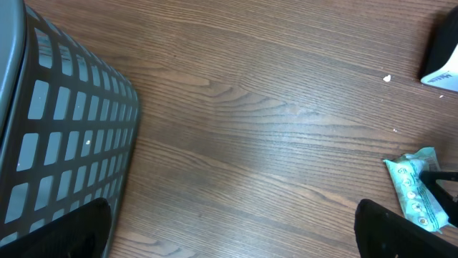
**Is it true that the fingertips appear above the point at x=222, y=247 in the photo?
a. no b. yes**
b.

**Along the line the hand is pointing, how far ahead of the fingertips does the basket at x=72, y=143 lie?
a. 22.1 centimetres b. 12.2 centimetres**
b.

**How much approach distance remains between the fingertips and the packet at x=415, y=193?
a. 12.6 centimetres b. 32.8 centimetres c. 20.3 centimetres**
c.

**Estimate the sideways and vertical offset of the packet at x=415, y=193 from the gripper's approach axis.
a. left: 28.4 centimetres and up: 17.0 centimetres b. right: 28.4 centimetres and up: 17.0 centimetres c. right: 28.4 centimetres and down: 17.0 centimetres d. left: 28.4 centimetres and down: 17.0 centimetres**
c.

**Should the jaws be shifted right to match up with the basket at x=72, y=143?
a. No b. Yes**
a.

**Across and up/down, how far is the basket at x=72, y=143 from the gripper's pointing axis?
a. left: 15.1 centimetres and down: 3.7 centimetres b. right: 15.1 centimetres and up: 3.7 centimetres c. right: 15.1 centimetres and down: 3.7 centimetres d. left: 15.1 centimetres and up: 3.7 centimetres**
a.

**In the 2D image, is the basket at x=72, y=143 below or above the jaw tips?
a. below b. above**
b.

